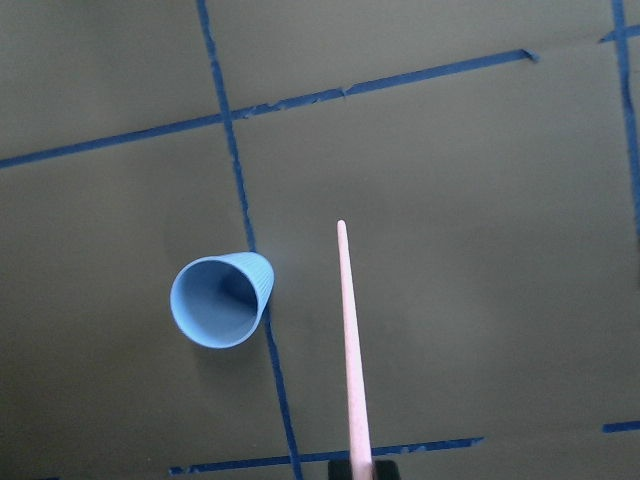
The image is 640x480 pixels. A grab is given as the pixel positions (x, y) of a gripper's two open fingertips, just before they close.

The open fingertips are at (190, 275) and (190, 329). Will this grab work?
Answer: No

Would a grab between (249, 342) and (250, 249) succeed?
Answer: Yes

